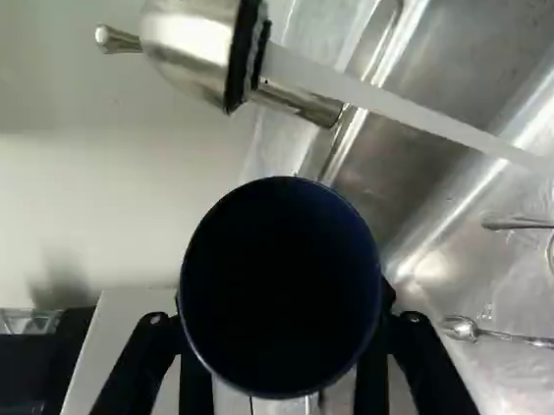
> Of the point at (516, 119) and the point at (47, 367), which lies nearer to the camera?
Closer: the point at (516, 119)
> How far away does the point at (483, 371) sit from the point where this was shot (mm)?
299 mm.
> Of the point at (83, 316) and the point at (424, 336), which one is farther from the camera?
My answer is the point at (83, 316).
